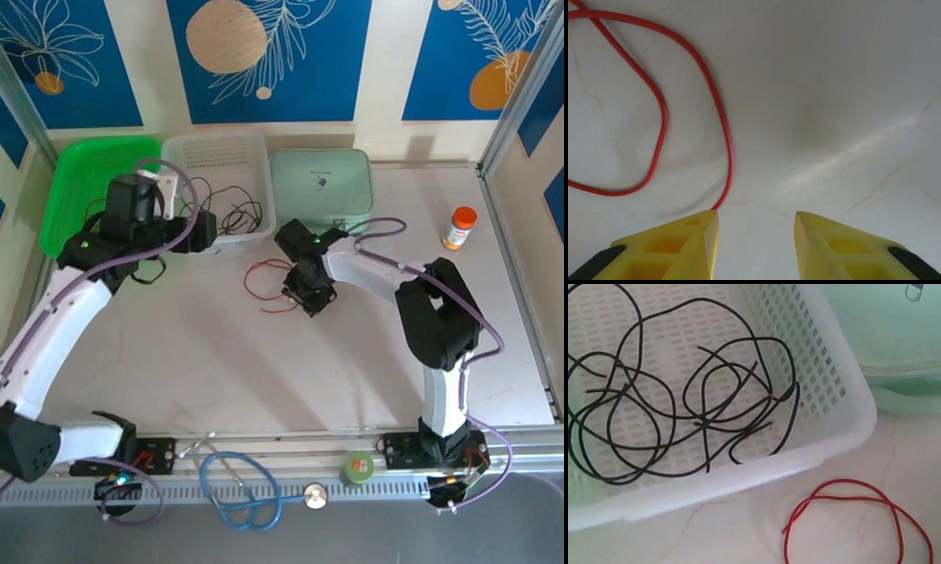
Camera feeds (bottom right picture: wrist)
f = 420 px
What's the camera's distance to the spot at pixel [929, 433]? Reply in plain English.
0.451 m.
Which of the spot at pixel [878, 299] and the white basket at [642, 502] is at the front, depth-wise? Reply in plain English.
It looks like the white basket at [642, 502] is nearer.
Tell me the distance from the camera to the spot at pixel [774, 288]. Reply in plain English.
The camera is 0.413 m from the spot at pixel [774, 288].
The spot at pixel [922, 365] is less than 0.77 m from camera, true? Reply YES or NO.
YES.
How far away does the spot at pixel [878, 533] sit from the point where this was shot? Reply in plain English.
I'd say 0.390 m.
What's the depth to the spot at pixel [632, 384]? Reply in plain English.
I'd estimate 0.397 m.
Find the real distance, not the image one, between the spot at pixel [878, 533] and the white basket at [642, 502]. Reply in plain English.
Straight line: 0.233 m.
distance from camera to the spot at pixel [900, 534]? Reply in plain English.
0.391 m from the camera.
